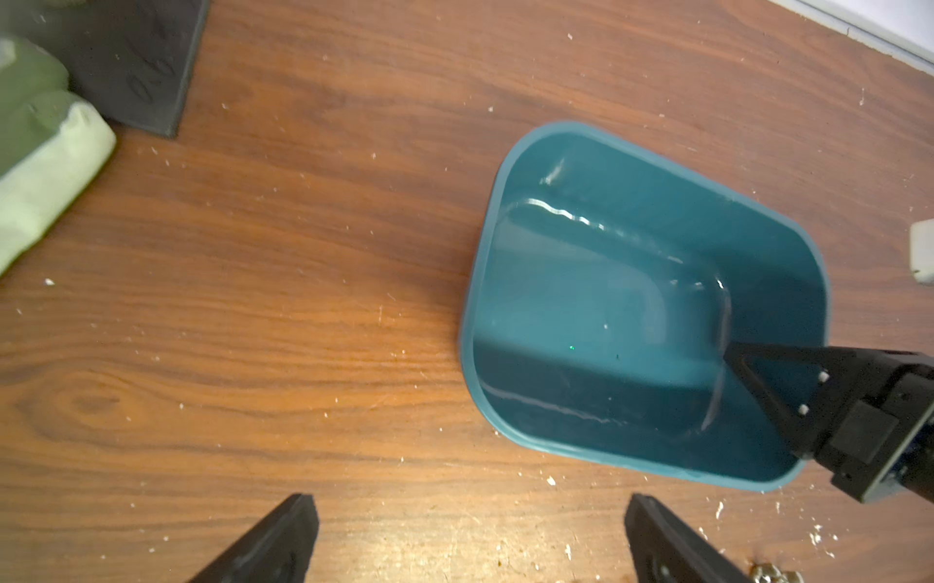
To line up with the teal storage box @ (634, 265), the gripper must shift right.
In the pointing direction, the distance still to close between the jaws and the teal storage box is 18.7 centimetres.
